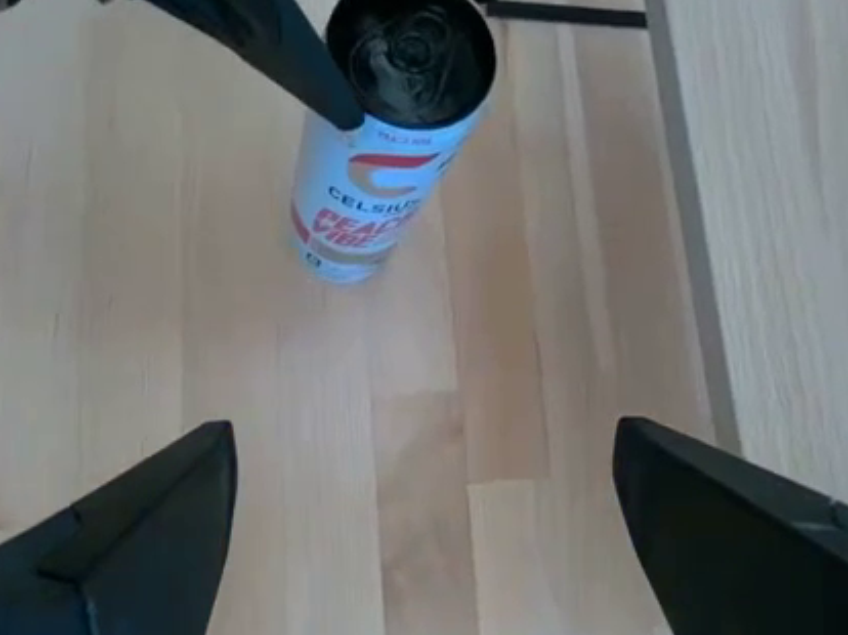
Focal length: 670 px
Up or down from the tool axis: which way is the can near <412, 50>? up
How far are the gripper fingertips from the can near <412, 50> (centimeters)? 15.0 cm
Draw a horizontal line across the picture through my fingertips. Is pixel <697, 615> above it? no
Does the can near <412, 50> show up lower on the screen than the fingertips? no
